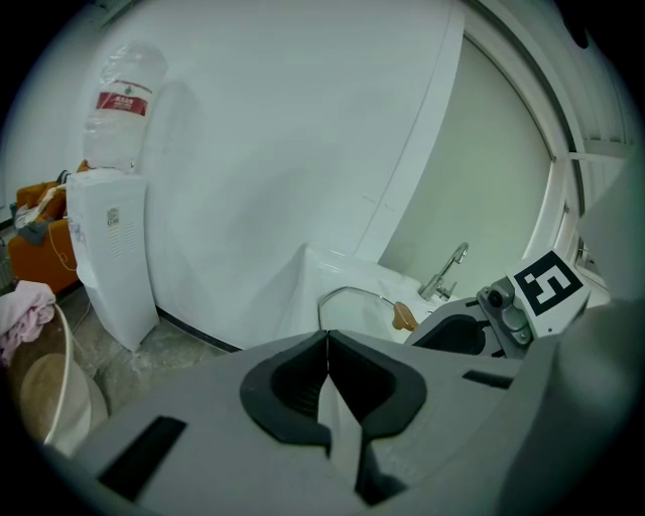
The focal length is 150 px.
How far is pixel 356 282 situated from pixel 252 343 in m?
0.656

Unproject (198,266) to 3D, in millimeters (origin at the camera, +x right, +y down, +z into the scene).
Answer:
(-532, 39, 538)

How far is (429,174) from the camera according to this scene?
553 millimetres

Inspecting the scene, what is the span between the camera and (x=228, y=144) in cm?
38.0

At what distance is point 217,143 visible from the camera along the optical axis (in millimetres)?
374

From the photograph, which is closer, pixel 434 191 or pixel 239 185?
pixel 239 185

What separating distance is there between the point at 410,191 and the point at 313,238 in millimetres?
363

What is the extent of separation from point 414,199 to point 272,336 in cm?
92.3

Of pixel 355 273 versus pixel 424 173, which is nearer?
pixel 355 273

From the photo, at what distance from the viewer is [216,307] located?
61.8 centimetres

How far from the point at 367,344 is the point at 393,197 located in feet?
1.614

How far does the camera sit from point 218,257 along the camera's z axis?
52.5cm

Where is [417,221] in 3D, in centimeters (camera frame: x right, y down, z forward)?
(43.6, -16.8, 63.0)

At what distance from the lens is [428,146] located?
0.384m

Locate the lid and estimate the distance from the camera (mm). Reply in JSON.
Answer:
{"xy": [354, 301], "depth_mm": 361}

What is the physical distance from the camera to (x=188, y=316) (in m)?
0.651

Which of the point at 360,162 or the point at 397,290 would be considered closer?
the point at 360,162

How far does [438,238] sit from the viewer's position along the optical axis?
0.659m
